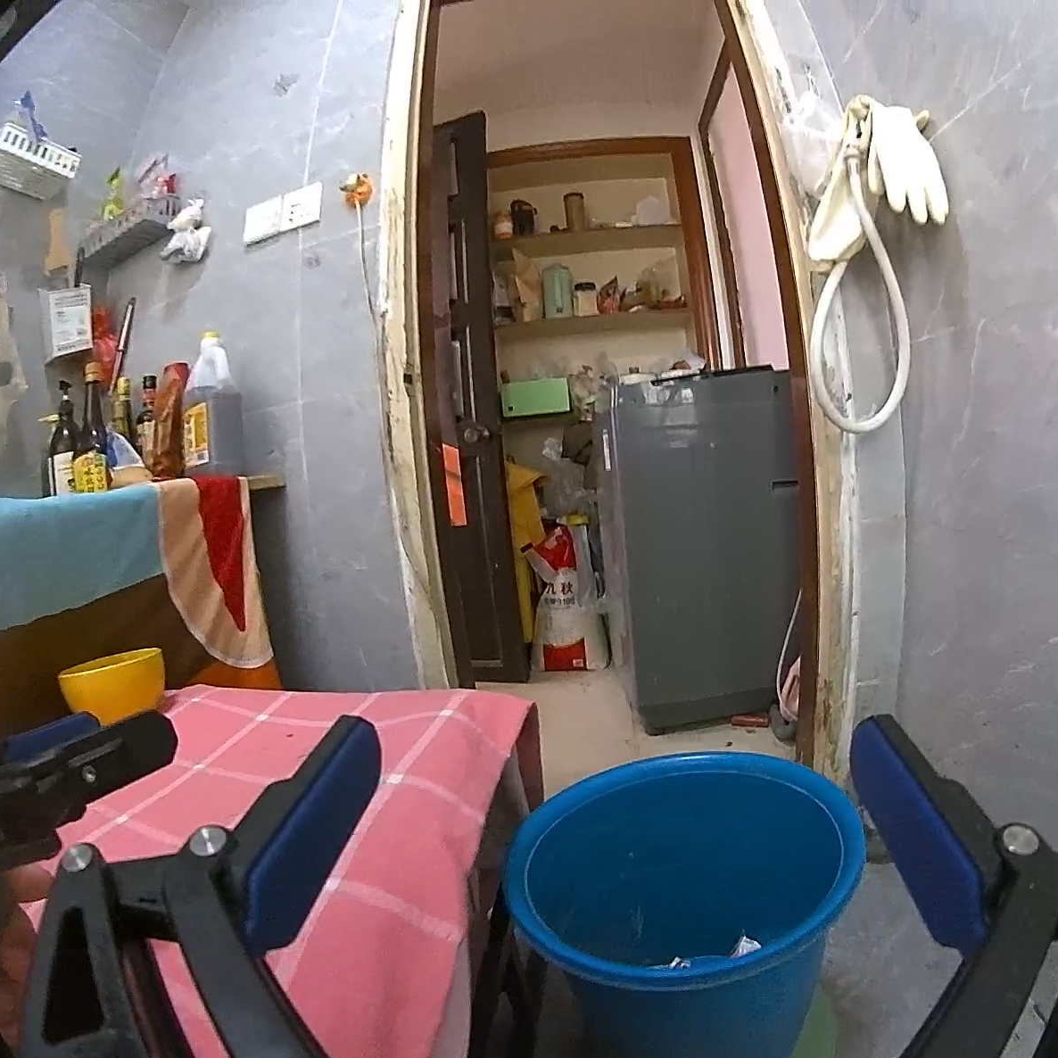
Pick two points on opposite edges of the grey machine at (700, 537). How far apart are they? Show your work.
Real size ≈ 82.5 cm
Opposite edges: (688, 377), (715, 719)
Size in the image = sqrt((715 - 688)^2 + (719 - 377)^2) = 343 px
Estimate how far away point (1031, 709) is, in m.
0.52
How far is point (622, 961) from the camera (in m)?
0.47
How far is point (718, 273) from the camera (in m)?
1.85
